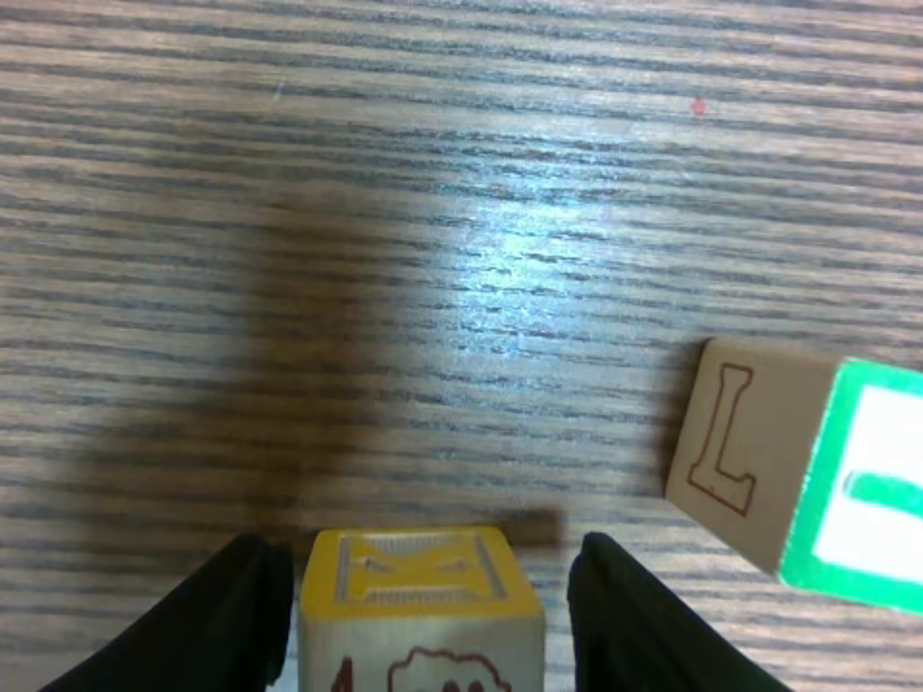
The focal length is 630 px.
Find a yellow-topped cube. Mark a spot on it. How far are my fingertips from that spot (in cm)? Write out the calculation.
Where the fingertips would meet: at (401, 568), depth ≈ 9.5 cm
Yellow-topped cube: at (420, 577), depth ≈ 8.6 cm
Forward = object depth - fingertip depth = 8.6 - 9.5 = -0.9 cm
Right of the fingertips ≈ 0.3 cm
Down from the fingertips ≈ -0.2 cm
Distance = sqrt(forward^2 + right^2 + down^2) = sqrt((-0.9)^2 + 0.3^2 + (-0.2)^2) = 1.0 cm
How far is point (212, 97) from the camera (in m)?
0.097
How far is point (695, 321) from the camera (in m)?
0.105
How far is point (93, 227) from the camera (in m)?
0.098
